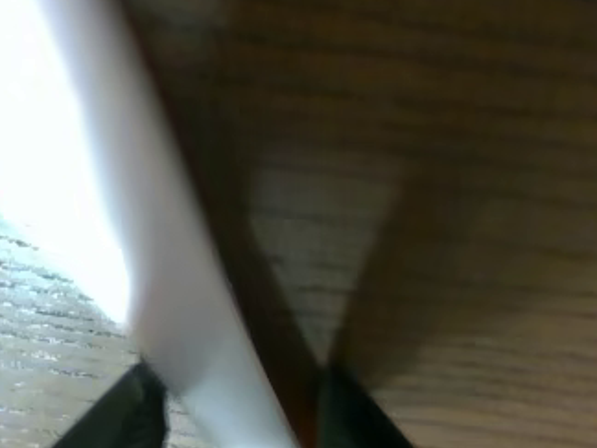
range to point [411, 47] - 0.07 m
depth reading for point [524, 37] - 0.07 m
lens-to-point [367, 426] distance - 0.07 m
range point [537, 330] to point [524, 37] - 0.05 m
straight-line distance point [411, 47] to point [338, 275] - 0.03 m
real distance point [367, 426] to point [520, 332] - 0.03 m
